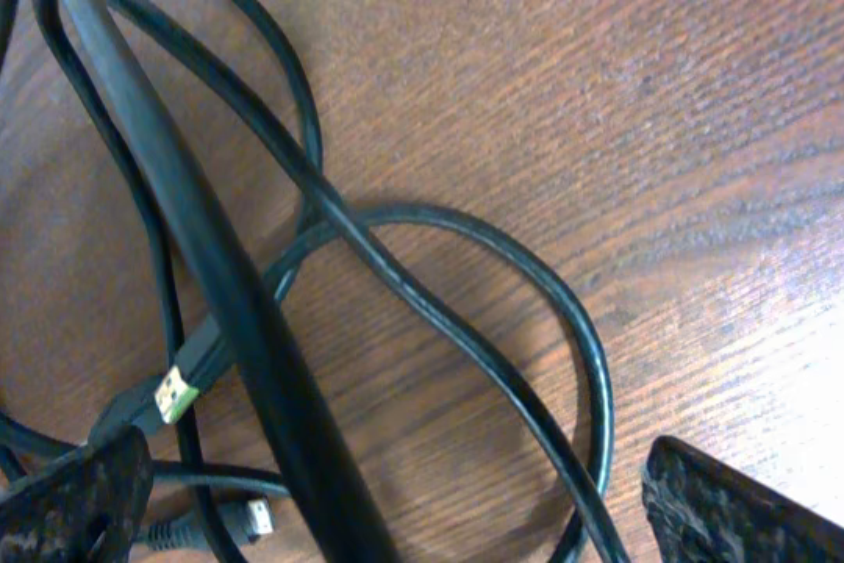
To center on the small plug at (172, 534), the arm must translate left.
On the wrist cam picture, the small plug at (172, 534) is away from where the fingers aim, vertically, by 8 centimeters down.
The axial distance from the jaws to the small plug at (172, 534) is 5 centimeters.
